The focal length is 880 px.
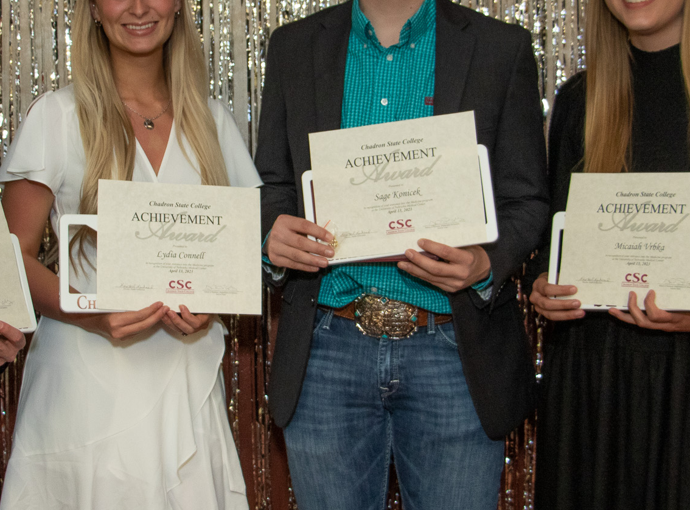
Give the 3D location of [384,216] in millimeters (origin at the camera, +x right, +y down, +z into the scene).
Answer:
(74, -73, 1678)

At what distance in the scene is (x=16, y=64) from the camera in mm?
2336

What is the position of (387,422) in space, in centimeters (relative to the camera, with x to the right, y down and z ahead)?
(9, 35, 190)

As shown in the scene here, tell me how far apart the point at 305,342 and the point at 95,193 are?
53cm

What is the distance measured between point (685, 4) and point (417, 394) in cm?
96

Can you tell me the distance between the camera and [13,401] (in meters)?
2.39

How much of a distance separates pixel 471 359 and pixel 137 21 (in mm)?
987

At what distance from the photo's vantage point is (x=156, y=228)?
1.64m

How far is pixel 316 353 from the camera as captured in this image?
1865 millimetres

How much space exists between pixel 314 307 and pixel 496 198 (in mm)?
442

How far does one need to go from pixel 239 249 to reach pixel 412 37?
614mm

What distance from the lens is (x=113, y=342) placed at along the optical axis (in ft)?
5.75

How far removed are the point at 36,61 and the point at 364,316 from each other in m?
1.22

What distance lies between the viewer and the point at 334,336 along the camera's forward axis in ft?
6.09

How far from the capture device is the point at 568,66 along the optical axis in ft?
8.32

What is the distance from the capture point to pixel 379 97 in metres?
1.89

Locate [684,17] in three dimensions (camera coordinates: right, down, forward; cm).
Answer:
(68, -48, 184)

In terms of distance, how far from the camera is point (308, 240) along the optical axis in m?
1.69
